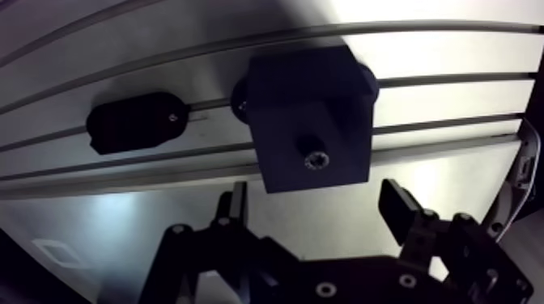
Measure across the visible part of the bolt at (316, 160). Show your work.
Actual span ≈ 1.6 cm
Edge pixels: (304, 160), (329, 160)
Span in pixels = 329 - 304 = 25 px
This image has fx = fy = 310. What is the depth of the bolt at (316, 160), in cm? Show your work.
Depth = focal length × actual span / span in pixels = 310 × 1.6 / 25 = 19.8 cm
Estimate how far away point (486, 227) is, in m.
0.35
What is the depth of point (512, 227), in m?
2.06
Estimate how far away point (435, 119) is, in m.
0.26
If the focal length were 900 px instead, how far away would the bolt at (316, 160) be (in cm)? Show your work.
Depth = focal length × actual span / span in pixels = 900 × 1.6 / 25 = 57.6 cm
